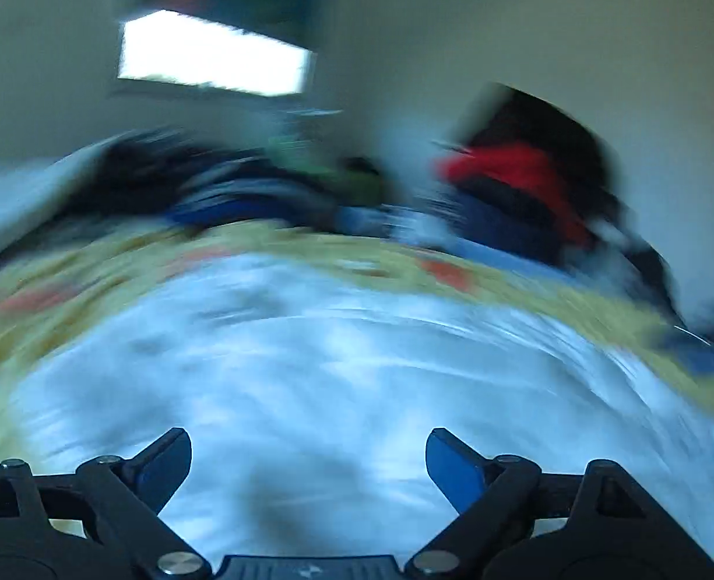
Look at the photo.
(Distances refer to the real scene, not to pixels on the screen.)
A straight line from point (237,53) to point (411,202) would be 1.4 m long.
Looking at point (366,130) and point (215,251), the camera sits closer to point (215,251).
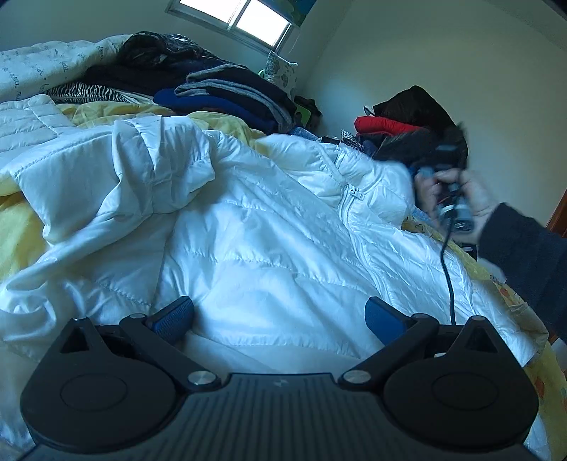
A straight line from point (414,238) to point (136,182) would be 0.4 m long.
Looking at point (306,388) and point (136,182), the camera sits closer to point (306,388).
